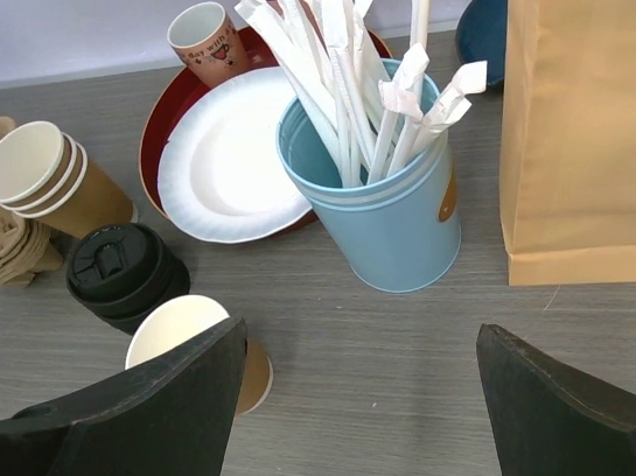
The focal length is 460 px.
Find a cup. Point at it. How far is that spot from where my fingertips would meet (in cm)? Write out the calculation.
Where the fingertips would meet: at (359, 334), depth ≈ 14.9 cm
Cup: at (201, 34), depth ≈ 48.6 cm
Ahead = object depth − fingertip depth = 48.6 − 14.9 = 33.7 cm
Right of the fingertips ≈ -17.7 cm
Down from the fingertips ≈ -28.1 cm
Distance = √(ahead² + right² + down²) = √(33.7² + (-17.7)² + (-28.1)²) = 47.3 cm
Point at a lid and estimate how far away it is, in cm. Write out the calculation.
Location: (113, 261)
Opposite edges: (69, 262), (156, 262)
Span in pixels = 156 − 69 = 87 px
Actual span ≈ 7.8 cm
Depth = focal length × actual span ÷ span in pixels = 460 × 7.8 ÷ 87 = 41.2 cm
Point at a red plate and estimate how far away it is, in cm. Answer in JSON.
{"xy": [186, 88], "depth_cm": 55.7}
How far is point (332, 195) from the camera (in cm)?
27.0
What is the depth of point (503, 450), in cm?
12.3
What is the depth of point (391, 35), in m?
0.541
